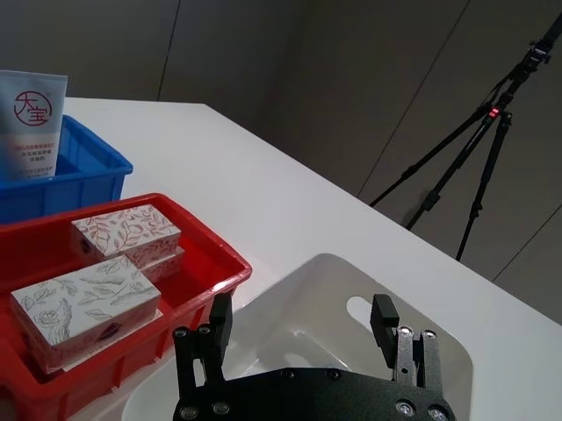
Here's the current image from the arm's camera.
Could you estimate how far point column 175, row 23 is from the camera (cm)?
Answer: 149 cm.
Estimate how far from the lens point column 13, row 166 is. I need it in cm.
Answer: 37 cm.
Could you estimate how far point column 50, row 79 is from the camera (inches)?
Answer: 15 in.
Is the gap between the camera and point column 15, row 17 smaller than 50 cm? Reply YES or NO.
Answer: NO.
